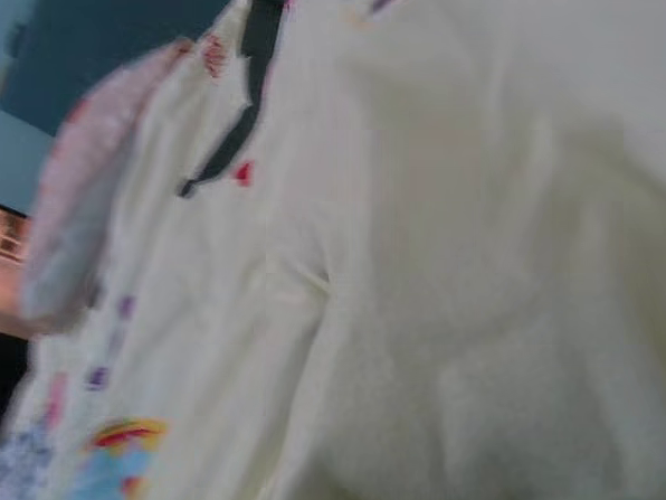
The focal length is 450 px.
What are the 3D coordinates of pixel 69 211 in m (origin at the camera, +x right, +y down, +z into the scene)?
(-0.293, -0.042, 0.508)

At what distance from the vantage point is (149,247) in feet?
1.158

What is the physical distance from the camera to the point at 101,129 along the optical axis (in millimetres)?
553

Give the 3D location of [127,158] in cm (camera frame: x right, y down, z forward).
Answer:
(-23.1, -10.3, 51.3)

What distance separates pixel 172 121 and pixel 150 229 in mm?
127

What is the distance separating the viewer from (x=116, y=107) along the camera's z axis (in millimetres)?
553

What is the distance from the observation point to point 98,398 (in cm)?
30.0

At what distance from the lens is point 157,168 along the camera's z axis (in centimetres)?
42.8

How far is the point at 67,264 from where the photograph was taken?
49.7 centimetres

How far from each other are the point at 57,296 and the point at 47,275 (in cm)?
2.8

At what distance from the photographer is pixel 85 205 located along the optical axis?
512mm

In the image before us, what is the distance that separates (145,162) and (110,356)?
0.712 feet

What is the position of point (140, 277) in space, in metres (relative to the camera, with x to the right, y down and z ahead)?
(-0.143, 0.021, 0.339)

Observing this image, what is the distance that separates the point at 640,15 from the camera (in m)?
0.125

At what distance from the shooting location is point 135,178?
46.8cm
